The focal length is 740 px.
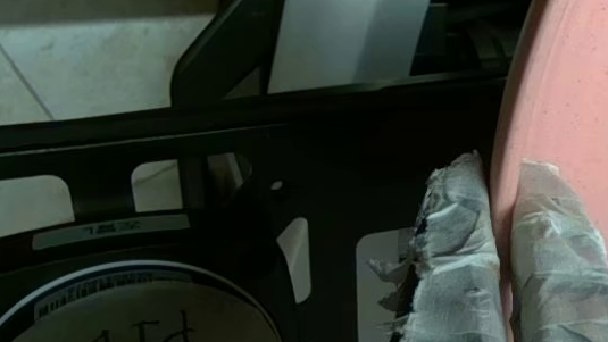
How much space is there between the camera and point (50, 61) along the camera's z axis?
2.091 ft

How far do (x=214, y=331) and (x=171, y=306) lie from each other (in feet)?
0.043

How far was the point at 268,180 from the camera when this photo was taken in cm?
22.9

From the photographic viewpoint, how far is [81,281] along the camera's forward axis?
204 mm

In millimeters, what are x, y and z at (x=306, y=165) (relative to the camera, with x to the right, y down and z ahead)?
(2, -1, 229)

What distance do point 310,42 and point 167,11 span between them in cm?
24.1

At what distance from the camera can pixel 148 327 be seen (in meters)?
0.181

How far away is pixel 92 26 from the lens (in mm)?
635

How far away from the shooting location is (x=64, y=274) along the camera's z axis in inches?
8.11

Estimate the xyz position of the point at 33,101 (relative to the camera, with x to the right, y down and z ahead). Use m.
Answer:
(-0.214, -0.054, 0.647)

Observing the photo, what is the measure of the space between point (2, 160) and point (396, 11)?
0.893 feet

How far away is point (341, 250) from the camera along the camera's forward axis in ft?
0.802

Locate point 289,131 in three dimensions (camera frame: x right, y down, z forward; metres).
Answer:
(-0.003, -0.011, 0.224)

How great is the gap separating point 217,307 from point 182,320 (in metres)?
0.014

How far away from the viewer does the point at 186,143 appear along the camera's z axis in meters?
0.218

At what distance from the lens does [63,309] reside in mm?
193
